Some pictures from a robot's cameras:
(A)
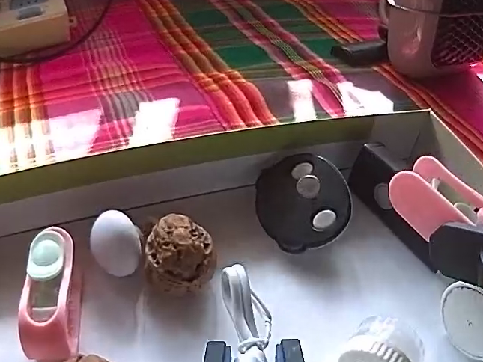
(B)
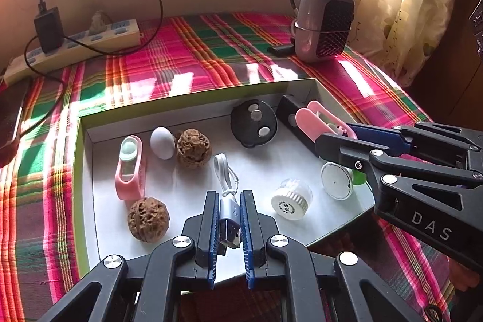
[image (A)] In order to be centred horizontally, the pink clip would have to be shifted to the right.
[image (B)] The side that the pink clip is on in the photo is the left.
